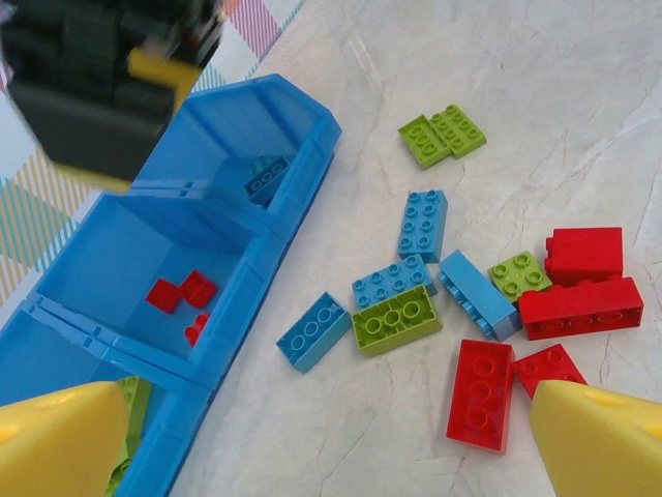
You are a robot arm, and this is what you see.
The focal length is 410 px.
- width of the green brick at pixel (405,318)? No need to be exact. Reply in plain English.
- About 4 cm across.
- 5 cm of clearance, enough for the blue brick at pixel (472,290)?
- Yes
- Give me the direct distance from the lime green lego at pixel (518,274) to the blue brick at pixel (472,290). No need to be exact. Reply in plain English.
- About 4 cm apart.
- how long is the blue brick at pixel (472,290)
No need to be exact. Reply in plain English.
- My estimate is 7 cm.
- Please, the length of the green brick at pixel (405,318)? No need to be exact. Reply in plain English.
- About 6 cm, I think.
